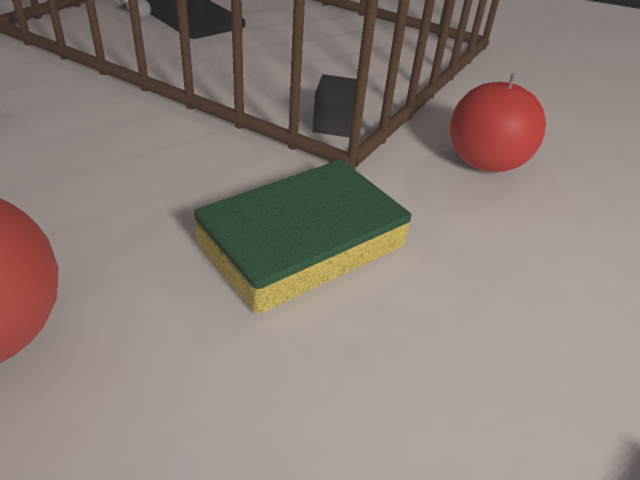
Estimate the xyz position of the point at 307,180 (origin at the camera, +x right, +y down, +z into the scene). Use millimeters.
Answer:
(-8, -36, 336)

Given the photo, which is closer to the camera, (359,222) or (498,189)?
(359,222)

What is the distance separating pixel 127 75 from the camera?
459 mm

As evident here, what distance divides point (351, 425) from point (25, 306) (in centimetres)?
14.5

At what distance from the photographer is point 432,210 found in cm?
36.4

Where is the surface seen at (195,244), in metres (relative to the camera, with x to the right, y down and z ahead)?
(-0.073, 0.003, 0.322)

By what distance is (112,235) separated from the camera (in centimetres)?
32.2

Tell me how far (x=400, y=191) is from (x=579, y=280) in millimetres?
125

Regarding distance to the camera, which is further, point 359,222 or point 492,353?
point 359,222

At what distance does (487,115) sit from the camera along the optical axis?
1.199 feet

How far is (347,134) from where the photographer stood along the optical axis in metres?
0.426

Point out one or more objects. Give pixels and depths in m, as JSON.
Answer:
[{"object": "sponge", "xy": [299, 232], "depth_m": 0.298}]

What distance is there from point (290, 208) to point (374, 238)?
0.051 m

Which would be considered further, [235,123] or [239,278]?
[235,123]

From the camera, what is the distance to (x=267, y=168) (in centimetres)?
38.7

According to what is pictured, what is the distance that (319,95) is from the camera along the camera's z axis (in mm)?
409

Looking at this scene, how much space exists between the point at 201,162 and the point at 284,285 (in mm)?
147

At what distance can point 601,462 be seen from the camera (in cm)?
23.5
